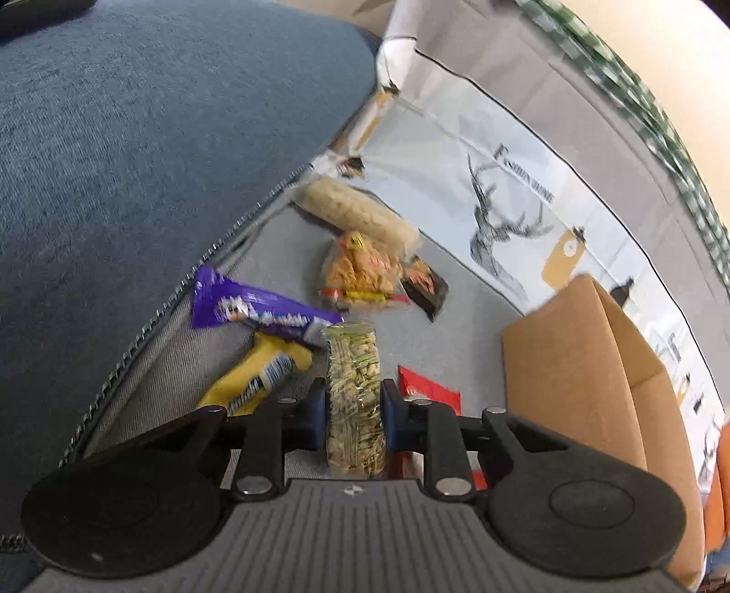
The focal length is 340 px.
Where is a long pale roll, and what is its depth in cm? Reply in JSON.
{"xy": [360, 211], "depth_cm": 29.6}
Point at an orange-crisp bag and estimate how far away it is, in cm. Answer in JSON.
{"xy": [360, 269], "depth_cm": 24.4}
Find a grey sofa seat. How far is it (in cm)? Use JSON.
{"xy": [456, 329], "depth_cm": 33.9}
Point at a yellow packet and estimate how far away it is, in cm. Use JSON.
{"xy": [260, 370], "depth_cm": 18.0}
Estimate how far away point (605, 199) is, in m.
0.469
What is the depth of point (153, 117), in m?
0.083
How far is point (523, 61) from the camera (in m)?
0.386
